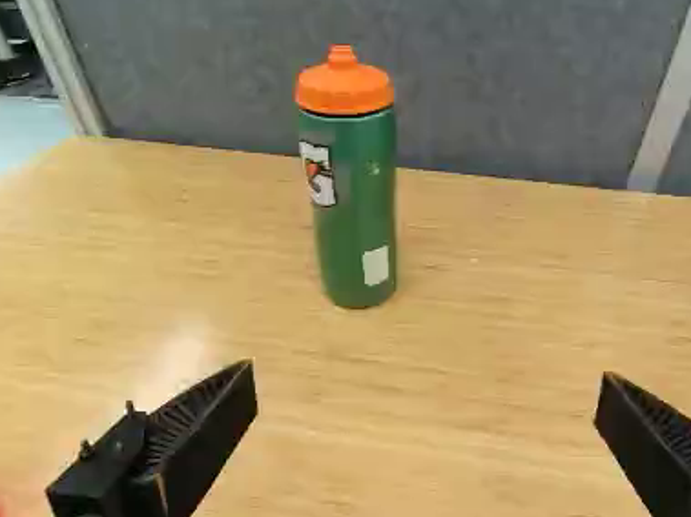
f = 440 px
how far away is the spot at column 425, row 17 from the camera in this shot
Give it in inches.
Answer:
21.7
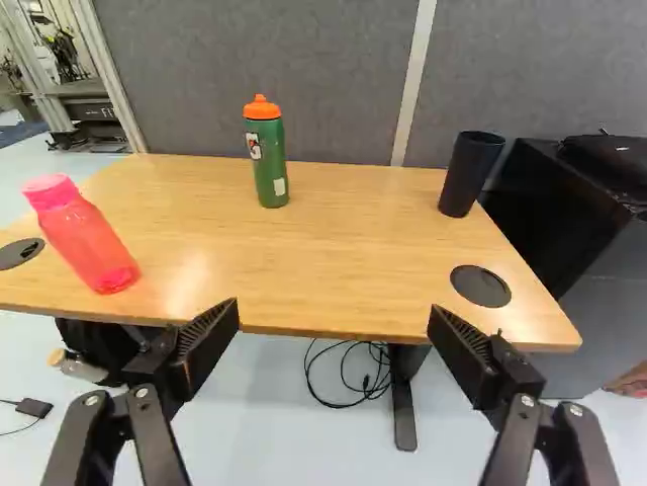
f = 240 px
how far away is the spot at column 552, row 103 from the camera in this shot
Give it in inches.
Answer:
26.6
